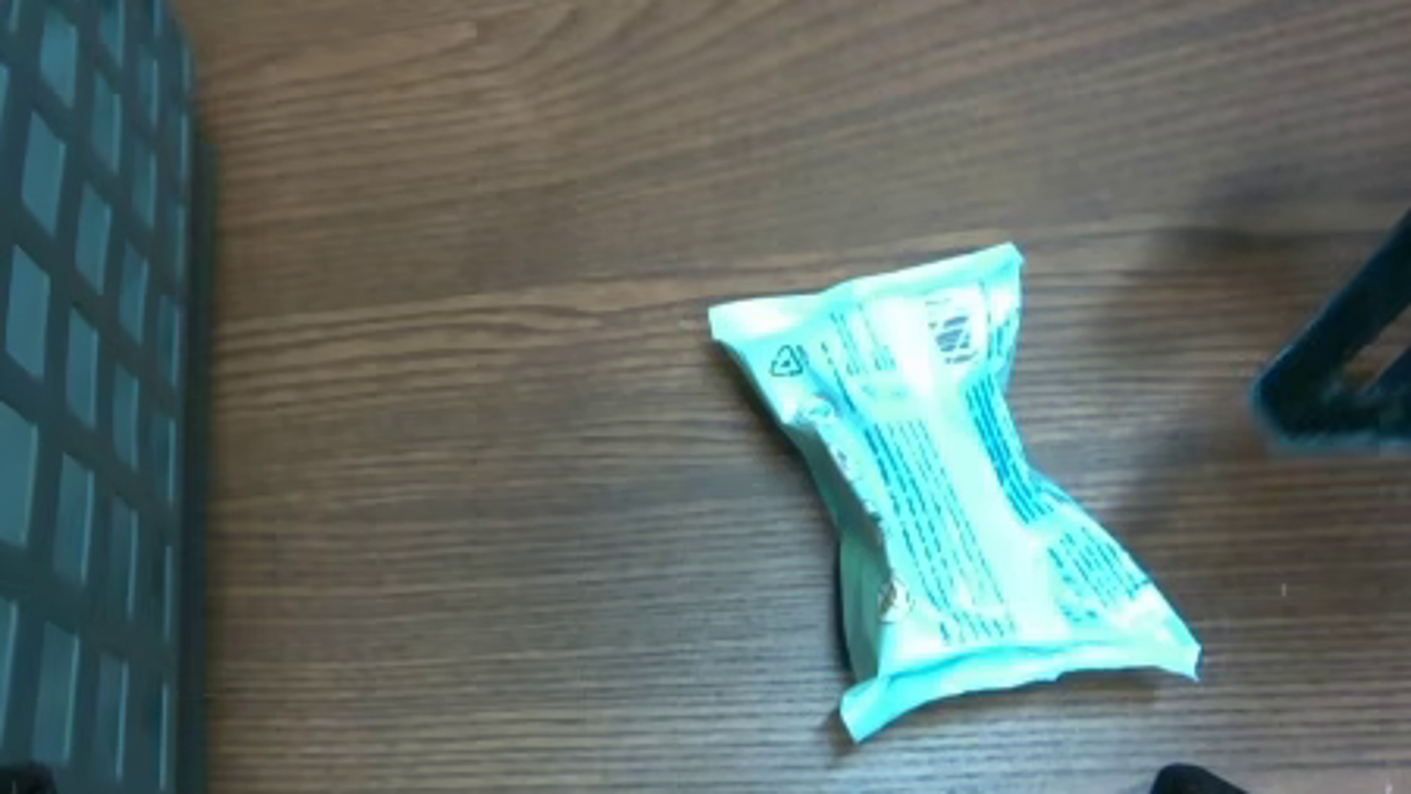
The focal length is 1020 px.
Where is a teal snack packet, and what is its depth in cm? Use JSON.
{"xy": [998, 597], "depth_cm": 23.5}
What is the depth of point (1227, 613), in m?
0.259
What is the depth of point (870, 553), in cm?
25.1
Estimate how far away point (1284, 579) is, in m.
0.260
